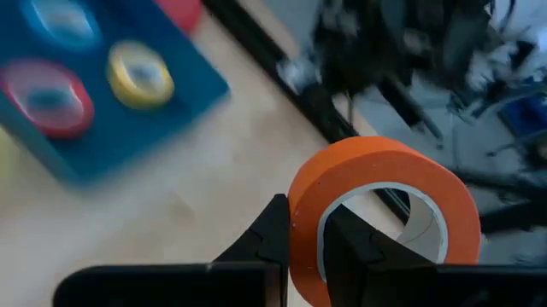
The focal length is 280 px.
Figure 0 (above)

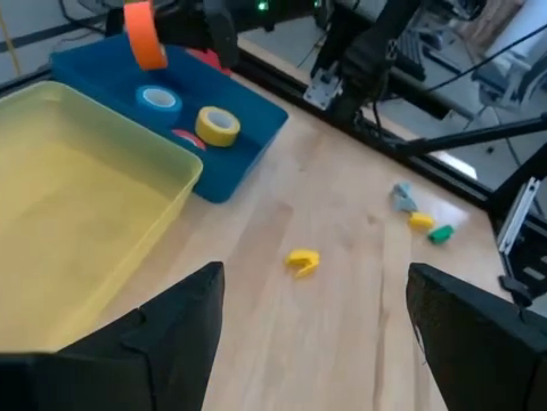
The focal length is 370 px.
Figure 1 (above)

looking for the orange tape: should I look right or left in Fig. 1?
Left
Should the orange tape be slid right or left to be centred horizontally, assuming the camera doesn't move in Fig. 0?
Left
